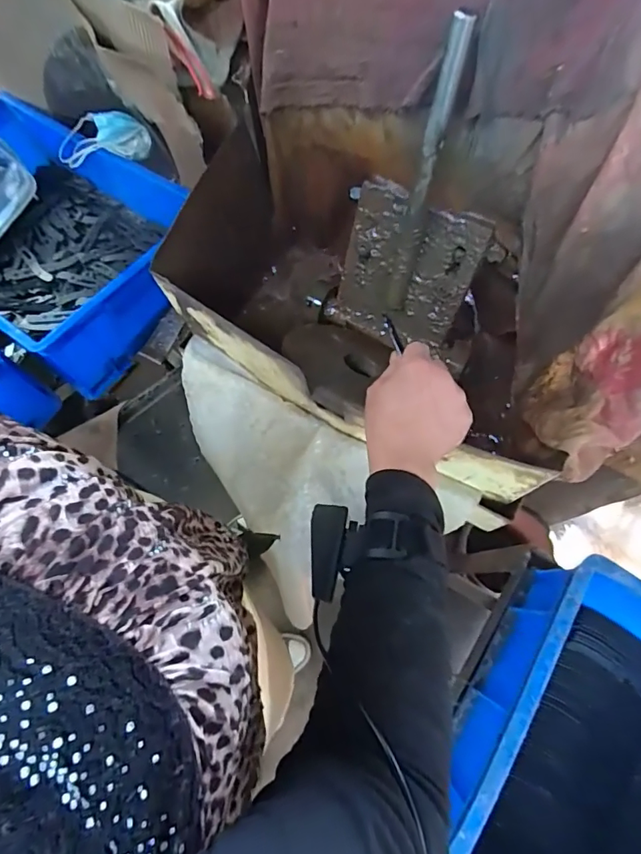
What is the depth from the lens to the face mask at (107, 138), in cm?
66.0
